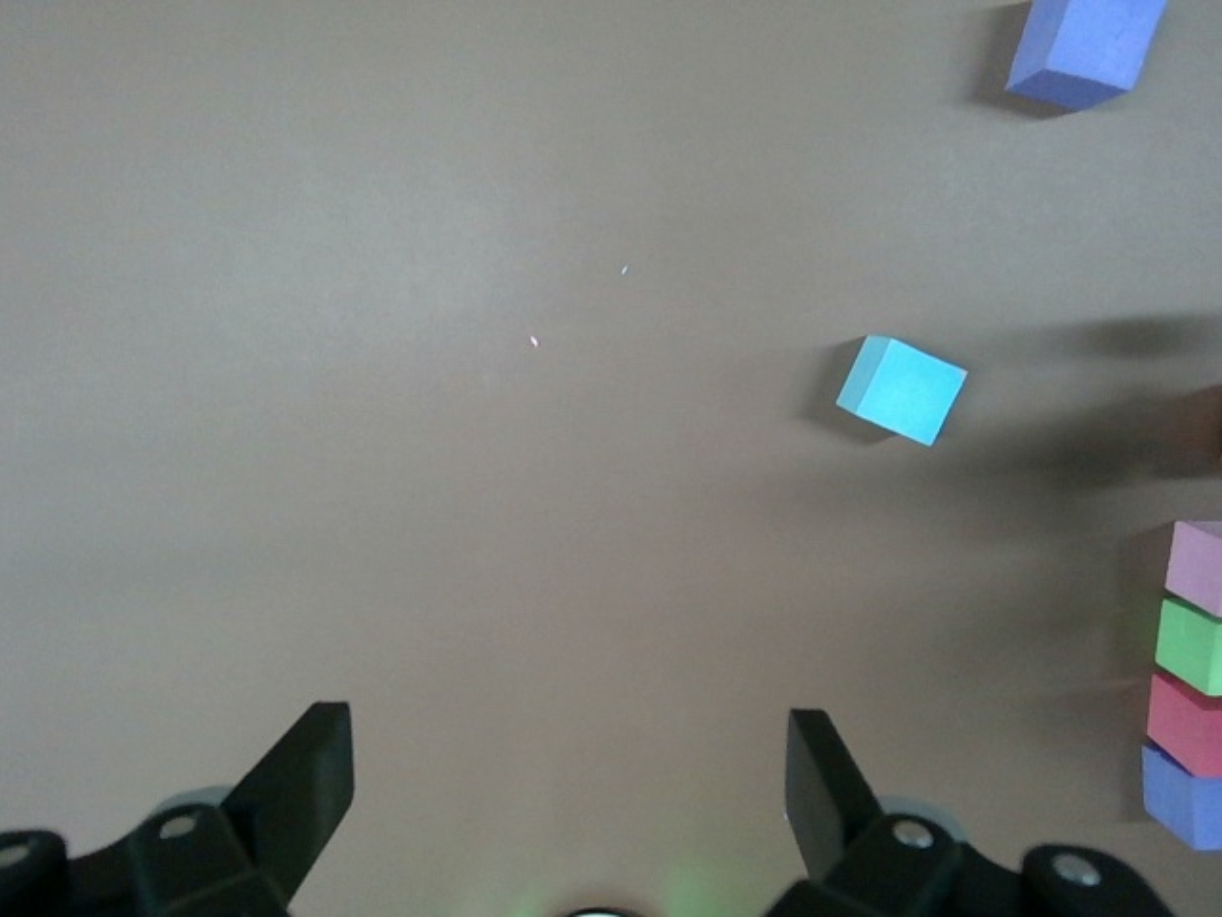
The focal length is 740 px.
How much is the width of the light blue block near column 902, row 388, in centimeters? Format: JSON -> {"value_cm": 8.0}
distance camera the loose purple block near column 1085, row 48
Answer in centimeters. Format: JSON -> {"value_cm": 47.6}
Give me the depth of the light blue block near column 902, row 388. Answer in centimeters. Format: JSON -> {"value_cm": 52.6}
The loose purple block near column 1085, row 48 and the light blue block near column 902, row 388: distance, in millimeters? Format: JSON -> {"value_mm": 243}
